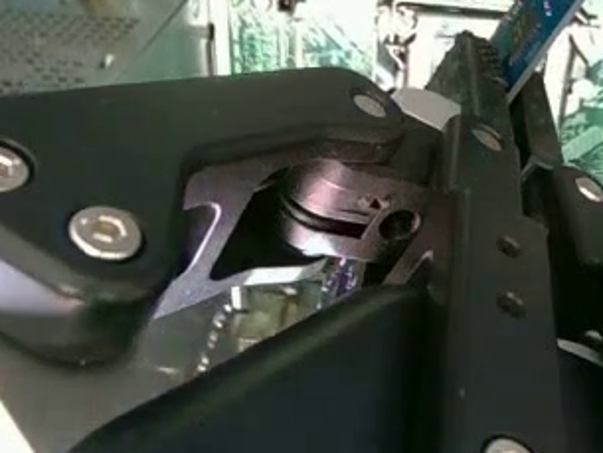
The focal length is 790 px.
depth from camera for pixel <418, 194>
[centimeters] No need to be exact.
Pixel <418, 194> is at a depth of 12 centimeters.
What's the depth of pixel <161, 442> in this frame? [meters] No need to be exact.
From where the picture was taken, pixel <161, 442> is about 0.07 meters away.
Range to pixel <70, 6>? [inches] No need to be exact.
Looking through the camera, pixel <70, 6> is about 10 inches away.
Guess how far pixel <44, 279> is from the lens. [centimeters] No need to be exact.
The distance from the camera to pixel <44, 279> is 7 centimeters.
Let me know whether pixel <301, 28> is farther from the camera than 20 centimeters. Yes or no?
yes
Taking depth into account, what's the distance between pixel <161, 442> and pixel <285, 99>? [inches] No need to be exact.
A string stretched from pixel <161, 442> to pixel <285, 99> would measure 2 inches.
